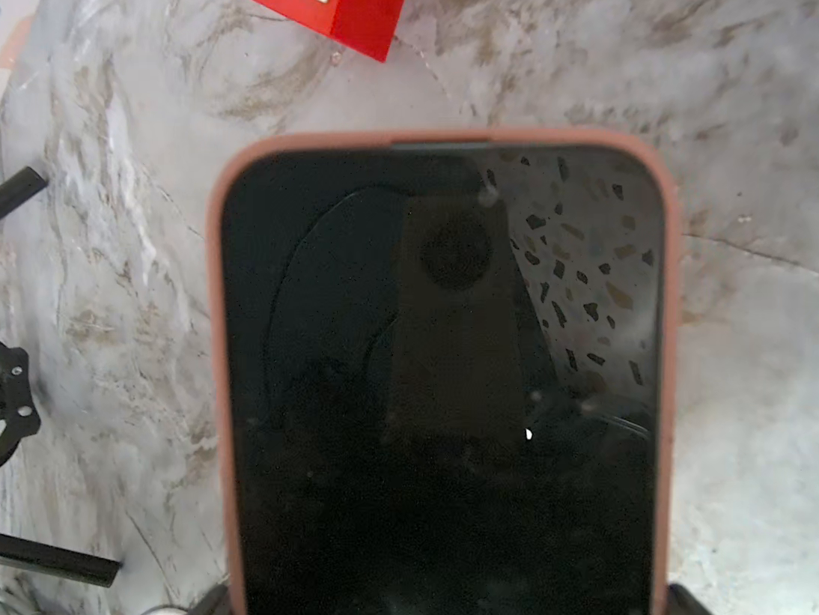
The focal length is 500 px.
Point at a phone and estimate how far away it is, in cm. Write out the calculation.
Location: (414, 412)
Edge pixels: (219, 456), (670, 451)
Size in pixels = √((670 − 219)² + (456 − 451)²) = 451 px
True size ≈ 7.2 cm
Distance = focal length × true size ÷ size in pixels = 500 × 7.2 ÷ 451 = 8.0 cm
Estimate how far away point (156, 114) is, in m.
0.284
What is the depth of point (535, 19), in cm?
17.0
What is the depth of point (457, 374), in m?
0.081
